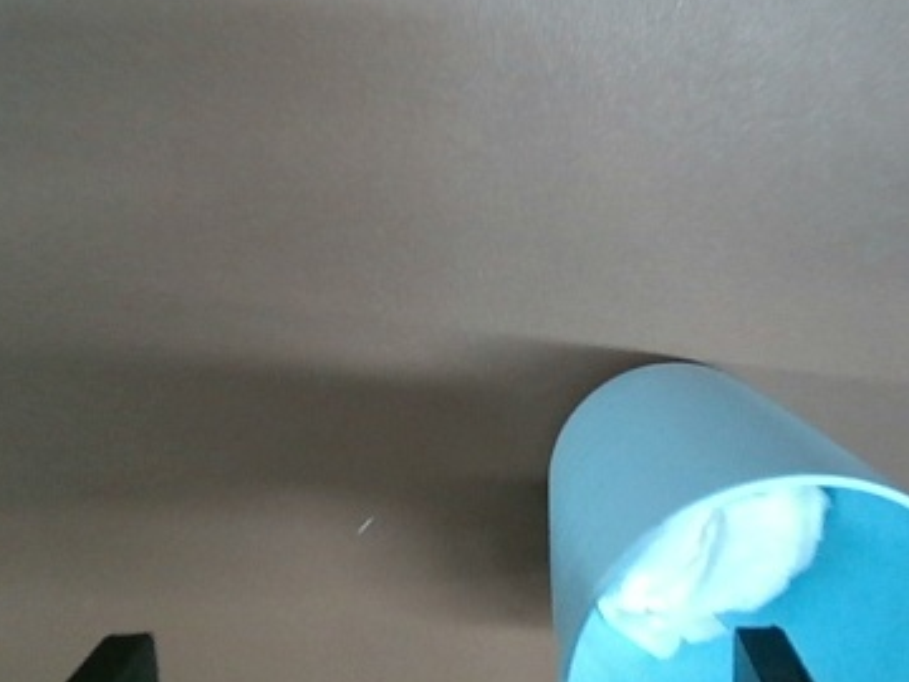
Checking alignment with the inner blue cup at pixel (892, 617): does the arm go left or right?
Going by the photo, right.

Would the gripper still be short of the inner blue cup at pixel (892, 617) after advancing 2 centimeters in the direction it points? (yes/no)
Yes.

